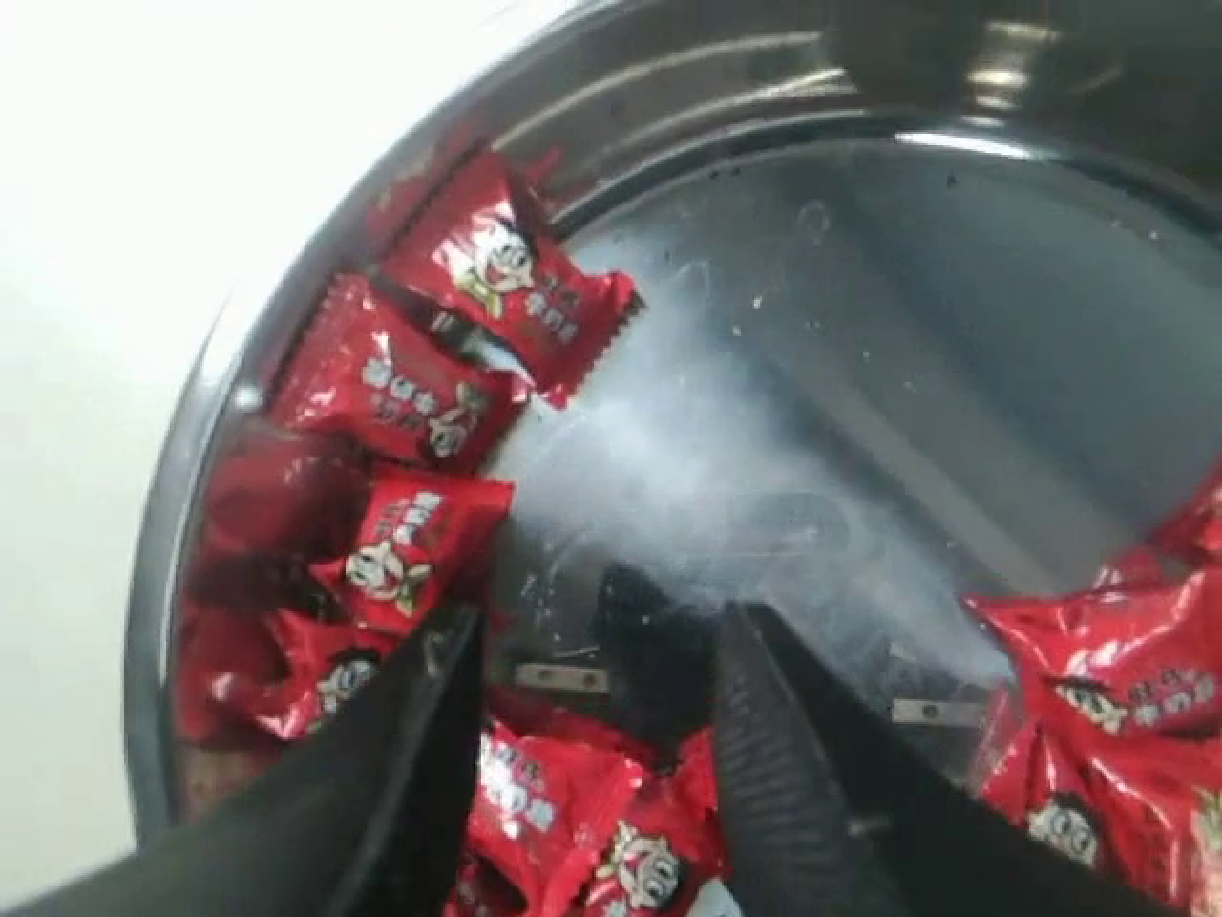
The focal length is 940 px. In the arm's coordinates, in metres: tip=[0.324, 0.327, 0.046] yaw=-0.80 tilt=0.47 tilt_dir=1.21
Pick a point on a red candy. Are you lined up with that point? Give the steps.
Red candy: pixel (371, 381)
Where the gripper would land: (663, 610)
Offset right in the image: about -0.048 m
Offset up in the image: about 0.041 m
Image right, in the arm's axes = (cos(yaw), sin(yaw)) = (cos(-0.80), sin(-0.80)) = (0.697, -0.717)
Image up, in the arm's axes = (-sin(yaw), cos(yaw)) = (0.717, 0.697)
Move = offset right * image right + offset up * image up = -0.048 * (0.697, -0.717) + 0.041 * (0.717, 0.697) = (-0.004, 0.063) m
Target = tip + move = (0.324, 0.327) + (-0.004, 0.063) = (0.320, 0.390) m
Distance to move = sqrt((-0.004)^2 + 0.063^2) = 0.063 m
Lined up (within 0.02 m)? 0.063 >= 0.02, so no
